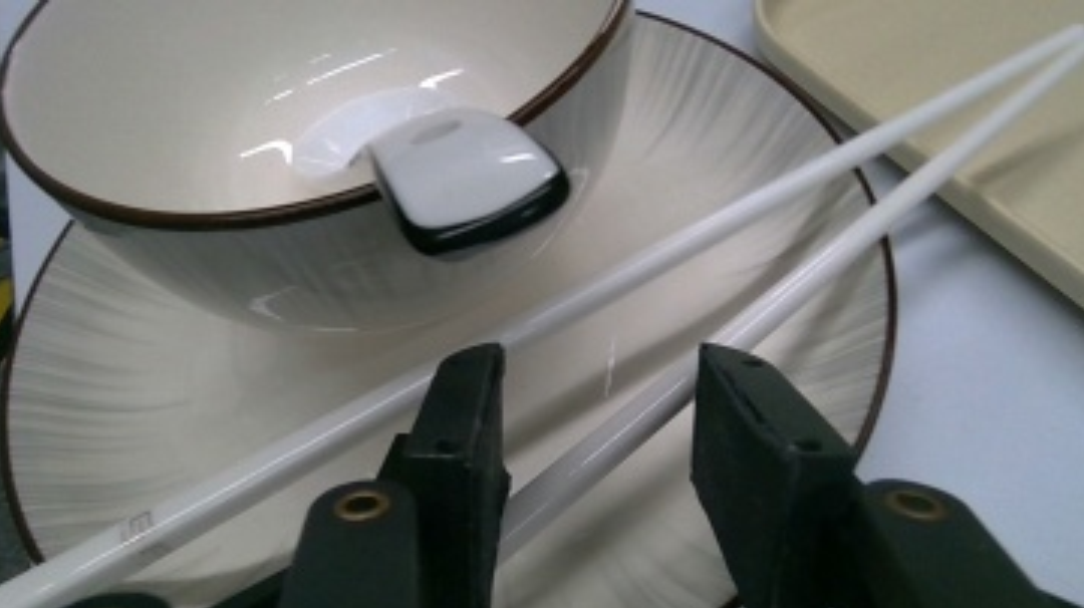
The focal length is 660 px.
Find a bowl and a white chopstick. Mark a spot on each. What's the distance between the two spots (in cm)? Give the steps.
Bowl: at (194, 112), depth: about 14.3 cm
White chopstick: at (636, 416), depth: about 13.1 cm
Offset across the image: about 11.6 cm
Depth offset = 14.3 - 13.1 = 1.2 cm
Distance = sqrt(offset across the image^2 + depth offset^2) = sqrt(11.6^2 + 1.2^2) = 11.7 cm
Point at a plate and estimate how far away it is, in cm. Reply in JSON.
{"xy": [155, 389], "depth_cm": 15.0}
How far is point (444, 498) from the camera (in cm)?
7.1
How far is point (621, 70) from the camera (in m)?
0.111
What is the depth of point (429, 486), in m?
0.071
